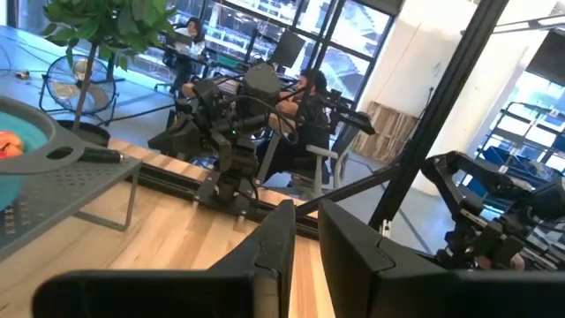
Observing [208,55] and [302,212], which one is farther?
[208,55]

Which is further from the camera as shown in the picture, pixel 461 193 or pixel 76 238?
pixel 461 193

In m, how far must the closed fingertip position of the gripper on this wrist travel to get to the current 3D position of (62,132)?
0.30

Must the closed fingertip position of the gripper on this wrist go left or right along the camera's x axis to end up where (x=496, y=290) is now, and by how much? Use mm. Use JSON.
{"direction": "right", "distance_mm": 16}

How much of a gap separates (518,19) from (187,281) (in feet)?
15.38

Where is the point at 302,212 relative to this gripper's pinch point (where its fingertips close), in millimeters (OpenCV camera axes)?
(31, 97, 549)

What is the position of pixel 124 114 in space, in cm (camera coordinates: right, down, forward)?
(-172.4, -51.0, 305.8)

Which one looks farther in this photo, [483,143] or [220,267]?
[483,143]

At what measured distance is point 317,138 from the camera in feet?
6.98

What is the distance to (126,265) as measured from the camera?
0.43 m

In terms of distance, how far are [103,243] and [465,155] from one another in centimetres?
87.8

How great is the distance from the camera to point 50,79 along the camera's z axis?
100.18 inches

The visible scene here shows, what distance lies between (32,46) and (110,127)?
7.874ft

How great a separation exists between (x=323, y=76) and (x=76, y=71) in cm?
227.4

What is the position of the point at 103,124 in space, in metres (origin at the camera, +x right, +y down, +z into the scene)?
(-1.743, -0.363, 2.739)

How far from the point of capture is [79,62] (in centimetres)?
261.6

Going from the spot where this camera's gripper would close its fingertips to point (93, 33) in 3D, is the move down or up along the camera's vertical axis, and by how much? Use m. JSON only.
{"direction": "up", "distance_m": 0.212}

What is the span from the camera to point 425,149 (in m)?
0.60

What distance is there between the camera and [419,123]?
597mm

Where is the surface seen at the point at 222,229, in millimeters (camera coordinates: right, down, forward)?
(-130, 141, 597)

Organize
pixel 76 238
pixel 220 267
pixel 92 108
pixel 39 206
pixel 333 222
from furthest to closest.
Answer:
1. pixel 92 108
2. pixel 76 238
3. pixel 39 206
4. pixel 333 222
5. pixel 220 267

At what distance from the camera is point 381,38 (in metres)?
4.21

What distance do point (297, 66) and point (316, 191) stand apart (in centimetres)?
159.6

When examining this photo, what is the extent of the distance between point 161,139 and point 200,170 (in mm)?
360

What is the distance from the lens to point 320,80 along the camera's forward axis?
6.739 ft

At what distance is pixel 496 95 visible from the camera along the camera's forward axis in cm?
375.5

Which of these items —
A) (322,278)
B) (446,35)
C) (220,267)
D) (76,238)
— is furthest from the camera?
(446,35)
